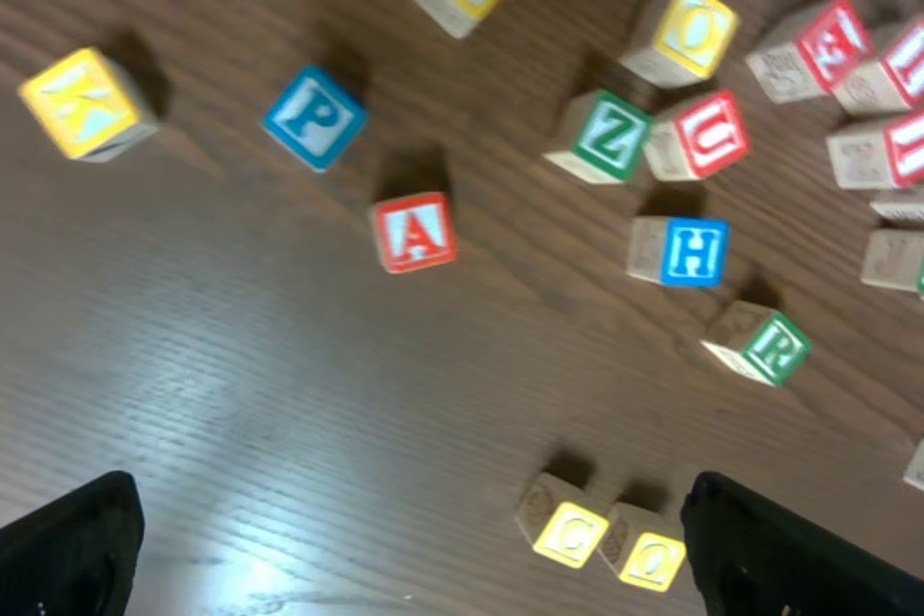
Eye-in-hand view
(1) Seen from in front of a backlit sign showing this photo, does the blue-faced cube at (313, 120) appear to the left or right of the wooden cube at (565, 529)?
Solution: left
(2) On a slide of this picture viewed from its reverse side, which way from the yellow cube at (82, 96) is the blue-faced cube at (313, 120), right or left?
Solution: left
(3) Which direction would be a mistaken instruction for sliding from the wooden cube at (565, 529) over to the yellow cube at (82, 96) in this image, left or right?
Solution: right
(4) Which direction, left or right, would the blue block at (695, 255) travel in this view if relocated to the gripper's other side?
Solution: left
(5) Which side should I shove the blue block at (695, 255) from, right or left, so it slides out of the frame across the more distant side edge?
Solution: right
